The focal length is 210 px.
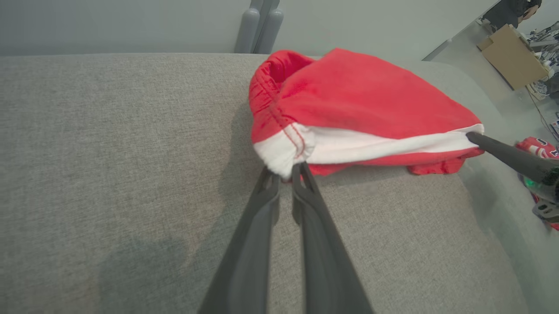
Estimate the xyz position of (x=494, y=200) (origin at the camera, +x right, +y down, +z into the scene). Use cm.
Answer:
(28.5, 7.3, 27.0)

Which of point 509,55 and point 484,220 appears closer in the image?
point 484,220

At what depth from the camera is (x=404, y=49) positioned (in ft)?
2.804

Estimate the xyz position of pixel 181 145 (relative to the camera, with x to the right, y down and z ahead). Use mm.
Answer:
(-74, -1, 154)

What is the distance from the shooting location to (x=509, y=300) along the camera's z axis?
0.215m

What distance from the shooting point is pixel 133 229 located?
121mm

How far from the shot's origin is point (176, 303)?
0.373 ft

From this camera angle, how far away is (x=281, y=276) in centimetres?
13.9

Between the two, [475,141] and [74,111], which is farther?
[475,141]

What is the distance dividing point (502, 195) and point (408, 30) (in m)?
0.690

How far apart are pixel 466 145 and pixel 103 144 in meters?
0.342

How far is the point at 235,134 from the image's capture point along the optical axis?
174 mm

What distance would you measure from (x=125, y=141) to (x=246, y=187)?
0.296 feet

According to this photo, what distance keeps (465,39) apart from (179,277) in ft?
9.172

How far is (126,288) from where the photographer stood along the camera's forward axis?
0.108 m

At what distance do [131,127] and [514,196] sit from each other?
49.7cm

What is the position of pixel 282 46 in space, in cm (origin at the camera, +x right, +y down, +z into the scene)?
(0.1, -28.4, 59.1)

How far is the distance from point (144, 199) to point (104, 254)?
3.5cm

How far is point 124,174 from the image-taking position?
13.2 centimetres

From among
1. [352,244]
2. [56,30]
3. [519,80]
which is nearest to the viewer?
[352,244]

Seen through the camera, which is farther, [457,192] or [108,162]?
[457,192]

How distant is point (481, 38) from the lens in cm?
218.0

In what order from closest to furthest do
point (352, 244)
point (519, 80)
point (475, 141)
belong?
point (352, 244)
point (475, 141)
point (519, 80)
